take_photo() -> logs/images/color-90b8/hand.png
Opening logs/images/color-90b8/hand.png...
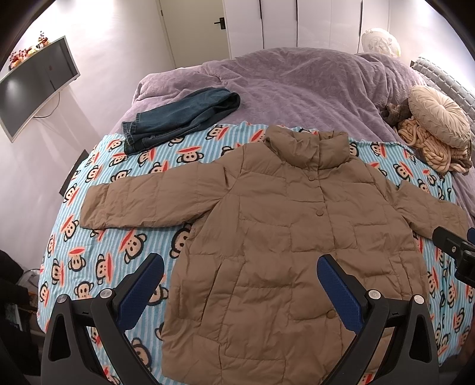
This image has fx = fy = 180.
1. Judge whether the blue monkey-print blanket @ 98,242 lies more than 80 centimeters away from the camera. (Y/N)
N
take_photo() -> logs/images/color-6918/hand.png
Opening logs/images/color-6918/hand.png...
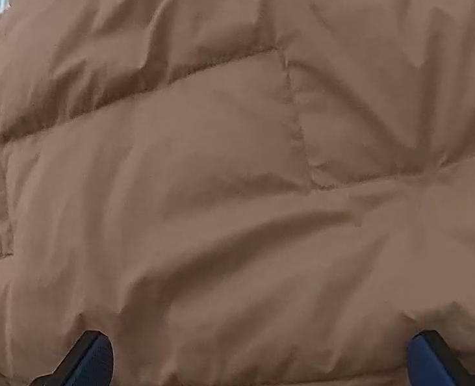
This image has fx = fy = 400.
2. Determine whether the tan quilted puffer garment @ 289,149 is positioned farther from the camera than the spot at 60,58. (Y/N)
N
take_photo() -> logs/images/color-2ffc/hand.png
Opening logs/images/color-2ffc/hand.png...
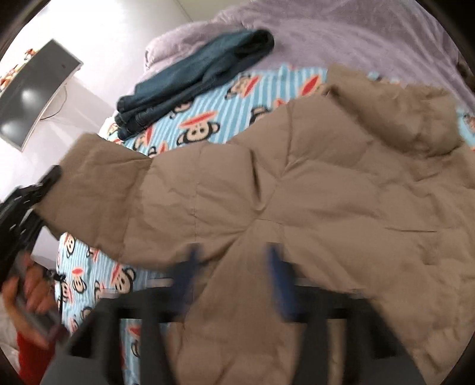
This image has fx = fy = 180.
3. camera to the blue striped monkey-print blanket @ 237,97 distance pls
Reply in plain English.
Estimated at 28.6 centimeters.
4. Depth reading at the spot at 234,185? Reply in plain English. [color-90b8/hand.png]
About 39.7 centimeters from the camera.
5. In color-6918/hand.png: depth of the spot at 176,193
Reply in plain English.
12.8 centimeters, roughly.
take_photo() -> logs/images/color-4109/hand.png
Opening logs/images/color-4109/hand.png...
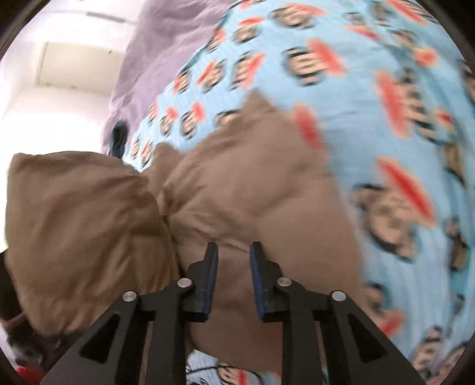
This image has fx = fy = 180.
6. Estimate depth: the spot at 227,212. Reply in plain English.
Close to 16.6 centimeters.
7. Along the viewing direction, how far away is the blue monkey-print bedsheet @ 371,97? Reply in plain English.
About 12.5 centimeters.
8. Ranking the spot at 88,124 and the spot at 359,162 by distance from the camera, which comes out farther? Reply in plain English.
The spot at 88,124 is the more distant one.
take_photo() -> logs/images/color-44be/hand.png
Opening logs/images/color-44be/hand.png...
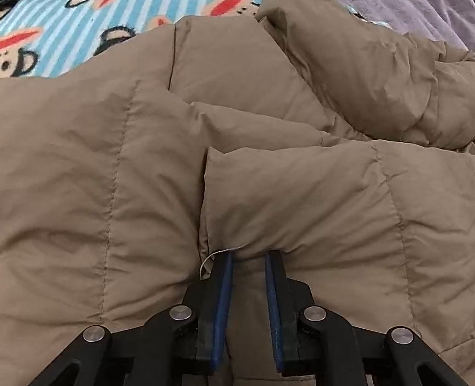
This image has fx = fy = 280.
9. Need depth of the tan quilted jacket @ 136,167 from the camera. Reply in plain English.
Maybe 10.6 centimeters.
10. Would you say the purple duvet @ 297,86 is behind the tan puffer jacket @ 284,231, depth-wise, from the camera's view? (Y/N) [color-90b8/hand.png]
Y
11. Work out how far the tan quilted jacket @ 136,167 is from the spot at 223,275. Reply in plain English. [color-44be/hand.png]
It comes to 5.3 centimeters.
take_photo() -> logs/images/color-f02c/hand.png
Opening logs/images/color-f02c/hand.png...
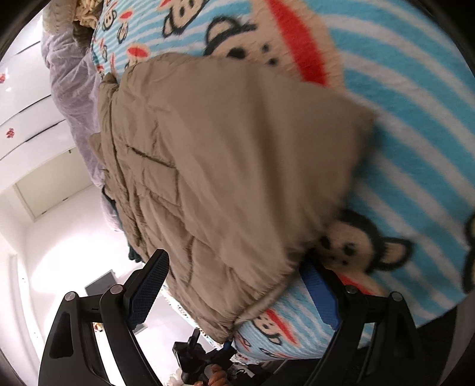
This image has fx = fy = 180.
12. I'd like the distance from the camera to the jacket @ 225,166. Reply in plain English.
6.8 centimeters from the camera.
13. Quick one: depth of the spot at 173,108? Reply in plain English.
Approximately 7.4 centimeters.
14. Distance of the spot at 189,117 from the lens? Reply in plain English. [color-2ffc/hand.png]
About 31.4 centimeters from the camera.
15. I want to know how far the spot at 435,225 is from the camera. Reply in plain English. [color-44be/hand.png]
10.9 centimeters.
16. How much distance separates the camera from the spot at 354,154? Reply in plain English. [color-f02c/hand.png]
Close to 3.9 centimeters.
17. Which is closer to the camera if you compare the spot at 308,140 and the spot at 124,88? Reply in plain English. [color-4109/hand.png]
Going with the spot at 308,140.
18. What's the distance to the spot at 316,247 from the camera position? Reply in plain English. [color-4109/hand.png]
Around 12.1 centimeters.
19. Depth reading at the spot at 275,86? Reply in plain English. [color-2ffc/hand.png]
About 26.5 centimeters from the camera.
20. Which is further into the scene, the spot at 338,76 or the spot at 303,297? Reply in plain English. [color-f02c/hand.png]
The spot at 303,297 sits farther back.
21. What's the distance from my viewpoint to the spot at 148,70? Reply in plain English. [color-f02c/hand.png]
It's roughly 9.0 centimeters from the lens.
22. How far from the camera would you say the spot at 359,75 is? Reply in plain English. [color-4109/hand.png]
It's 12.8 centimeters away.
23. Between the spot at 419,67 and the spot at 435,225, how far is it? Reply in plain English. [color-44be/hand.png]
My estimate is 13.8 centimeters.
